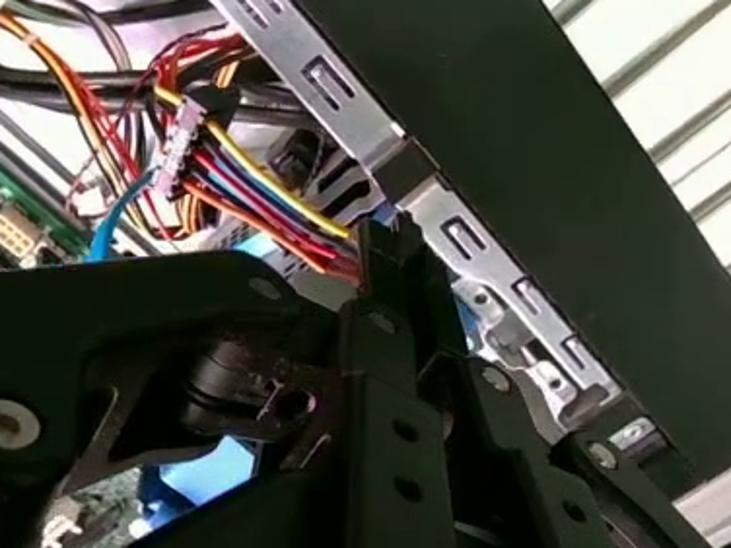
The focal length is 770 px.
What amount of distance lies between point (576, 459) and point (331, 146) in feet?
0.679

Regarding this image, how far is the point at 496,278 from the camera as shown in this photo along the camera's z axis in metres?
0.186

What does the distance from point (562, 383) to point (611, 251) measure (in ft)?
0.162

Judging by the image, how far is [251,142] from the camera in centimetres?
33.5

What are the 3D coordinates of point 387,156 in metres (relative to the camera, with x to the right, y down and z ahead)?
(0.005, -0.025, 0.170)

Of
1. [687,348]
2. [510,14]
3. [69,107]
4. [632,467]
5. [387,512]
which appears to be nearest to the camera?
[387,512]

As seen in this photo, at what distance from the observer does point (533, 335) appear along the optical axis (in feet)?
0.702

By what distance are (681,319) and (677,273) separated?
13 mm

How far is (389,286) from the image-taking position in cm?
13.9

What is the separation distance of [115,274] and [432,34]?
8.6 cm

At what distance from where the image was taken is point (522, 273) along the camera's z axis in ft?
0.608

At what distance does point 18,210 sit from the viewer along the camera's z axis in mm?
325

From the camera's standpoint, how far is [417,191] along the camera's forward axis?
17.4 centimetres

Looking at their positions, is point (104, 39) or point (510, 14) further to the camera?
point (104, 39)

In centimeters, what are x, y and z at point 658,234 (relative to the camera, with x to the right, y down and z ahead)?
(6.7, -0.9, 17.8)

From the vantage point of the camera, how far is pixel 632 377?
19.6 cm

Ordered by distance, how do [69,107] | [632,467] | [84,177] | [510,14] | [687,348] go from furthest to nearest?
[84,177] > [69,107] > [687,348] > [510,14] > [632,467]

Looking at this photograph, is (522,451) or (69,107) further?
(69,107)

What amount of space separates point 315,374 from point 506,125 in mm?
79

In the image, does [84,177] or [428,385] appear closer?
[428,385]

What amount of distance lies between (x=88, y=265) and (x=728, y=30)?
12.61 inches

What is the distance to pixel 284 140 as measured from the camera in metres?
0.309

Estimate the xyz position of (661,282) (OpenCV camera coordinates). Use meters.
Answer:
(0.070, 0.002, 0.184)
